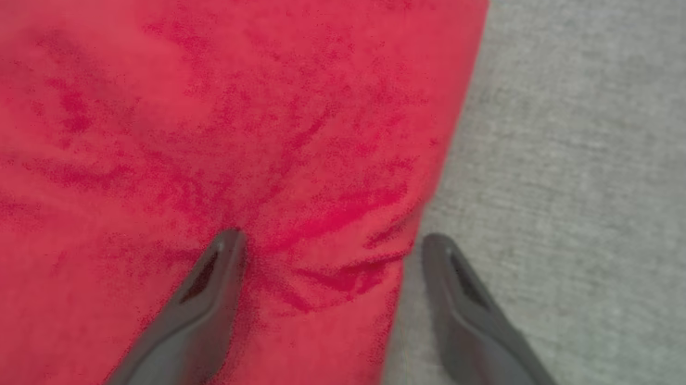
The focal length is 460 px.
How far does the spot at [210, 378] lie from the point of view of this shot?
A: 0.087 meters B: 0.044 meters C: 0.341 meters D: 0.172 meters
A
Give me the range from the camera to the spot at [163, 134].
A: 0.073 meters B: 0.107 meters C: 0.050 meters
B
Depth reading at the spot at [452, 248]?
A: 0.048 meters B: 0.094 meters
B
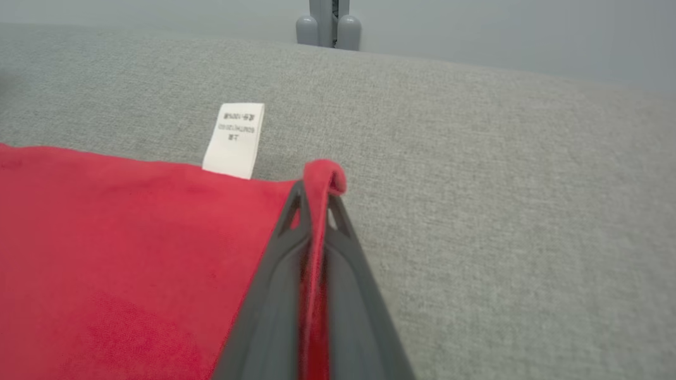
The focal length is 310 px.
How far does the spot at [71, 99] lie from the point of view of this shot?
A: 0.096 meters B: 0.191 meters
B
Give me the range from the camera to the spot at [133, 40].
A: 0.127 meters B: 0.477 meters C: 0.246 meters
C
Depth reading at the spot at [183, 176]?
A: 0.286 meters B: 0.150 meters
B
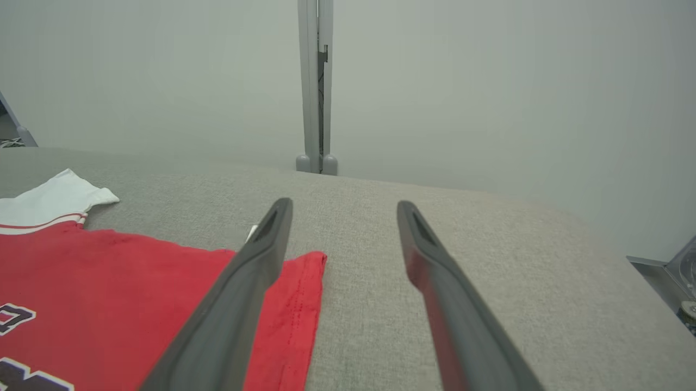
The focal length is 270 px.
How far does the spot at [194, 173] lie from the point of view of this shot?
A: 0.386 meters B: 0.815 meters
A
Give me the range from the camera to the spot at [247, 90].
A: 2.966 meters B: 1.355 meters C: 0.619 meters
C
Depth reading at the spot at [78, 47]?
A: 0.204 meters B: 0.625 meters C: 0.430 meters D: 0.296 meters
B
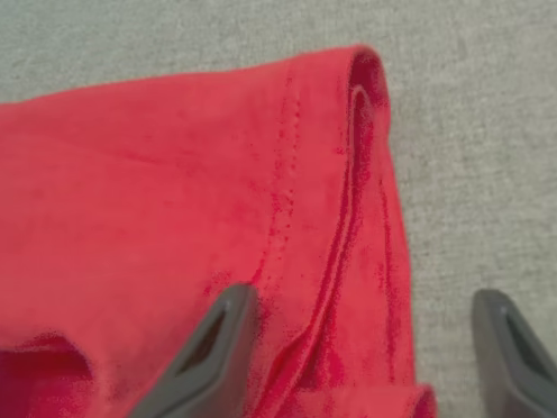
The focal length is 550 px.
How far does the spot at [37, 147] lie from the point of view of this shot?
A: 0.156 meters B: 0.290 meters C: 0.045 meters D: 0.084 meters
A
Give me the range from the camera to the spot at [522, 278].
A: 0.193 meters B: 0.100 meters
B
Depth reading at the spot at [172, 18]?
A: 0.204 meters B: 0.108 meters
A
